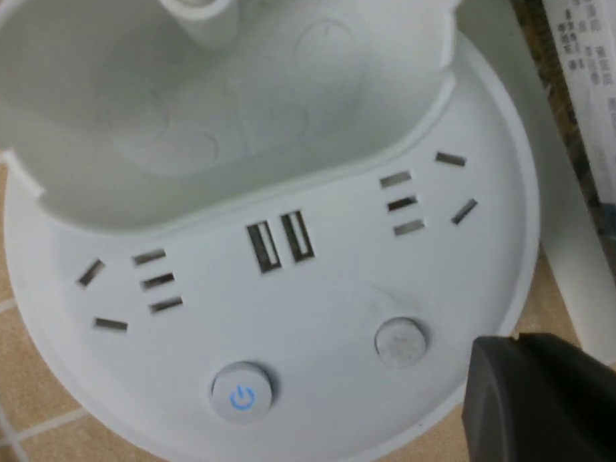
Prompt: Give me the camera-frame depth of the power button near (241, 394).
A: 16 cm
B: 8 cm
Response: A

